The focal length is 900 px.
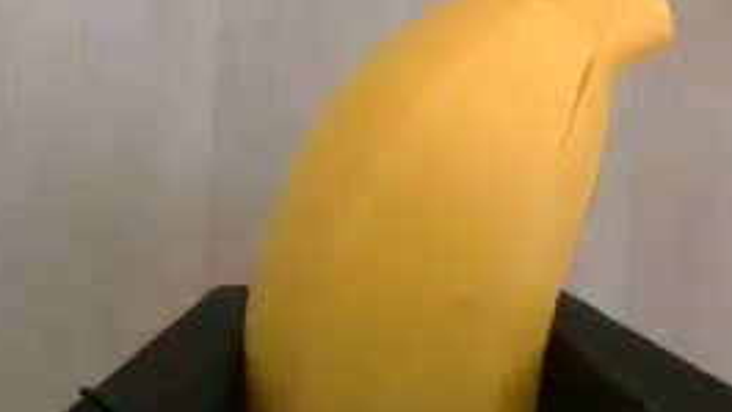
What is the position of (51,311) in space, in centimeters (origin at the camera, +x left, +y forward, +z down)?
(6.3, 17.3, 2.1)

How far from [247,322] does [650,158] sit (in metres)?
0.158

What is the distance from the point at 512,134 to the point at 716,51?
0.162 m

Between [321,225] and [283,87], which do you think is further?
[283,87]

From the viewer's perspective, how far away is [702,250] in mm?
228

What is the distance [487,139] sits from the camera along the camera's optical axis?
90mm

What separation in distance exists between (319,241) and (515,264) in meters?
0.020

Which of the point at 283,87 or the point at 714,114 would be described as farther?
the point at 714,114

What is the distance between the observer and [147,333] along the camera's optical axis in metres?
0.180

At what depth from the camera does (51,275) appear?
0.569 ft

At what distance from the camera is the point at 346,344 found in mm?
88

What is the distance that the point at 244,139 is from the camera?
188 mm

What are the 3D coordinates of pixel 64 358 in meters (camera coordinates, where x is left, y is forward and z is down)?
(0.061, 0.174, 0.031)

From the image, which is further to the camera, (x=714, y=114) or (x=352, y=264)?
(x=714, y=114)

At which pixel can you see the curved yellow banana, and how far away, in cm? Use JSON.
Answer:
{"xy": [435, 258], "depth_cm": 8.8}

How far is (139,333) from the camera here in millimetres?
179

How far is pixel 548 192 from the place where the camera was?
0.091 metres
